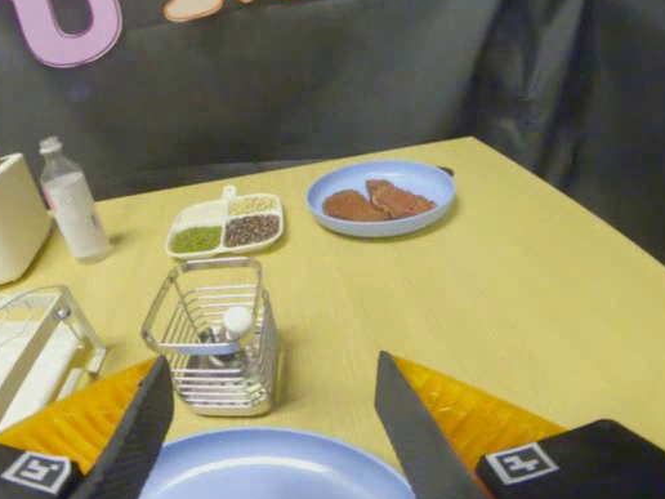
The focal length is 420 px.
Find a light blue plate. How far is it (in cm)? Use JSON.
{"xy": [416, 176], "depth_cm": 56.5}
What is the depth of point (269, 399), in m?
0.282
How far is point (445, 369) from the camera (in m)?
0.286
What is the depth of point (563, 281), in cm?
33.4
